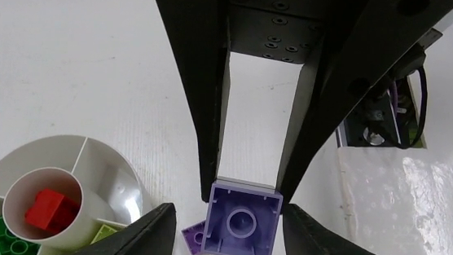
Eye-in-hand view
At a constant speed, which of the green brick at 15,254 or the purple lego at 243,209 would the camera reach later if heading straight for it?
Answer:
The green brick
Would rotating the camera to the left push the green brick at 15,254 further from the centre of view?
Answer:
No
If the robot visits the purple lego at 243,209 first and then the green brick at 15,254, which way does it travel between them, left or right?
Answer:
Left
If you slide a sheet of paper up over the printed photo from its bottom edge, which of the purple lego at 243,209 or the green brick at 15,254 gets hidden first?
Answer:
The green brick
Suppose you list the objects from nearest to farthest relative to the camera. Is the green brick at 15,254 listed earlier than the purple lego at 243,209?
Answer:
No
